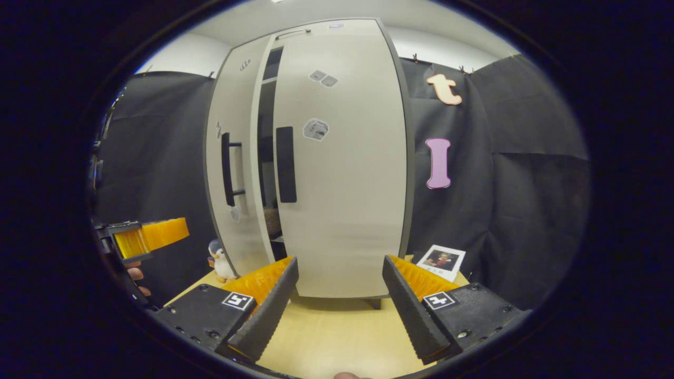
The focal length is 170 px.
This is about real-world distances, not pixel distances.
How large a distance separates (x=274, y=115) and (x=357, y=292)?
1.562 ft

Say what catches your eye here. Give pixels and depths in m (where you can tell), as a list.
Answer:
- shoe [271,221]: 0.321 m
- wood table [342,337]

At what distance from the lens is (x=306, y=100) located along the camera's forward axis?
0.257 metres

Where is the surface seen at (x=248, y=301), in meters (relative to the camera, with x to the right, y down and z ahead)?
(-0.049, 0.066, 0.062)

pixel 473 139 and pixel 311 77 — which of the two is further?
pixel 473 139

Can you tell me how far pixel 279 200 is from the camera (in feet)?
0.964

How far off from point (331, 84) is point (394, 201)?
264 millimetres

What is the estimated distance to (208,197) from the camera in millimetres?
363

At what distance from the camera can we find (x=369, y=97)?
0.242 metres

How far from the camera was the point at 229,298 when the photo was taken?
60 mm

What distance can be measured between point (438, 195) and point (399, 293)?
0.811 meters

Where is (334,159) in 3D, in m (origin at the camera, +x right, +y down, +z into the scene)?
(-0.009, -0.065, 0.275)

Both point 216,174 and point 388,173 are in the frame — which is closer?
point 388,173

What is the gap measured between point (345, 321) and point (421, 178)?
749mm

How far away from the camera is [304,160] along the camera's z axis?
28.2 cm

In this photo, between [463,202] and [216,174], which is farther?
[463,202]

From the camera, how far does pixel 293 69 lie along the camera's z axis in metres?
0.243

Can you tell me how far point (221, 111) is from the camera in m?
0.282
